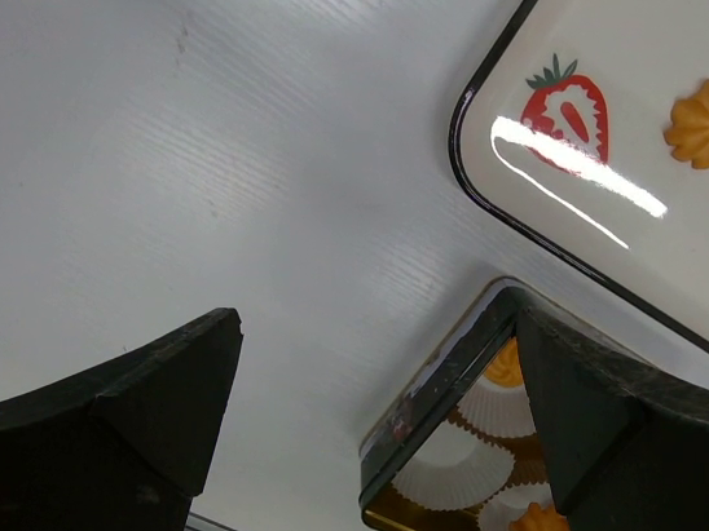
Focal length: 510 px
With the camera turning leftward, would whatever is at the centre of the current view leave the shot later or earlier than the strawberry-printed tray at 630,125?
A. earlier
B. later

B

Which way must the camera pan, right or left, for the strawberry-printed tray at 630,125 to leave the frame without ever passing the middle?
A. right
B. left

B

